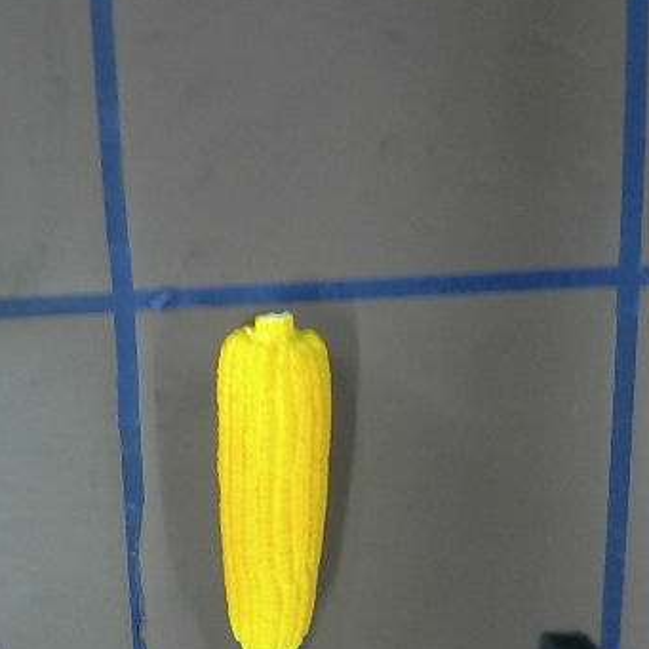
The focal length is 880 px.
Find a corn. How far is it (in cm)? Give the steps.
Location: (273, 381)
Edge pixels: (219, 505), (326, 505)
Apparent size = 326 − 219 = 107 px
True size ≈ 4.8 cm
Depth = focal length × true size / apparent size = 880 × 4.8 / 107 = 39.5 cm
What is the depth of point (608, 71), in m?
0.39
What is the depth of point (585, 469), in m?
0.43
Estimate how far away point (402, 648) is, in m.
0.45
